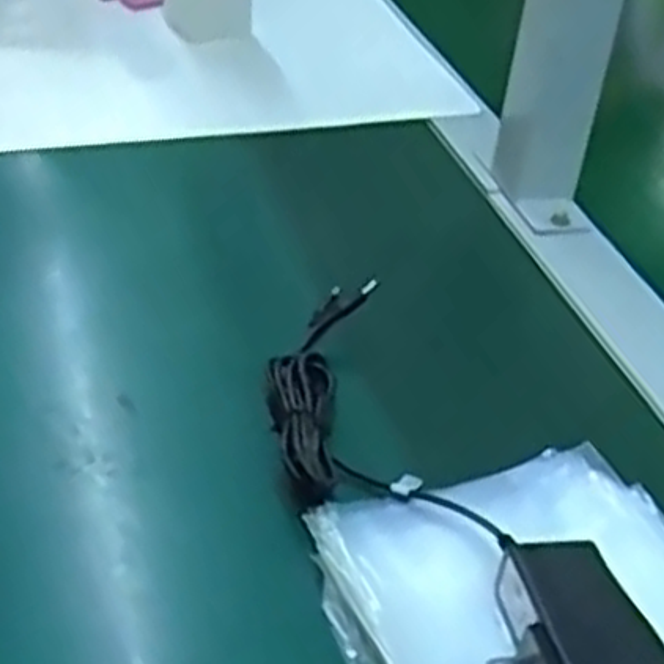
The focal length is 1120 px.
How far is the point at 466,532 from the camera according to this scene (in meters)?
0.471

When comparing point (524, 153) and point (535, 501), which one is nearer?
point (535, 501)

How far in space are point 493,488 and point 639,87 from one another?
1831 mm

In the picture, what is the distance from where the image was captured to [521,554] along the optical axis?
0.431m

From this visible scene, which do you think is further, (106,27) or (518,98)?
(106,27)

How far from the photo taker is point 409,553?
1.487 ft

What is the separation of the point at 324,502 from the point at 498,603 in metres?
0.081

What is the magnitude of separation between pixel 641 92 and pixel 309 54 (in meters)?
1.423

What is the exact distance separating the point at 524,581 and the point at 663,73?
6.136ft

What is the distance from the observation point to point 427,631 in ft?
1.377

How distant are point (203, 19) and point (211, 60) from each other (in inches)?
1.24

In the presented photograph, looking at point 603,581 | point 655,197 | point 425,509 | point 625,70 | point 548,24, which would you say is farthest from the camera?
point 655,197

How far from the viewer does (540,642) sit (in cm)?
40.4

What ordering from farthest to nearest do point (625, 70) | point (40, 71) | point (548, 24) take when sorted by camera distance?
point (625, 70), point (40, 71), point (548, 24)

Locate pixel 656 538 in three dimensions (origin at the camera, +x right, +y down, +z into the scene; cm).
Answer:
(13.5, 8.6, 47.6)

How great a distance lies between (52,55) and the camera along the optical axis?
32.83 inches

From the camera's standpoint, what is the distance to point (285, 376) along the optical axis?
51.6cm

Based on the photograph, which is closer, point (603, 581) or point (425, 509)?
point (603, 581)

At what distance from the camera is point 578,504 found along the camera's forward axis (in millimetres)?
485

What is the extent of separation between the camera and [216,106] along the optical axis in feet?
2.900

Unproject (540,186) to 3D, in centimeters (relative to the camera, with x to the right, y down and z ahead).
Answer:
(12.6, -8.8, 68.4)

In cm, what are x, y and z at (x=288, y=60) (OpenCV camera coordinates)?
(-3.5, -21.7, 89.3)

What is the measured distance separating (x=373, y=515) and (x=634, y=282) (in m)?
0.276
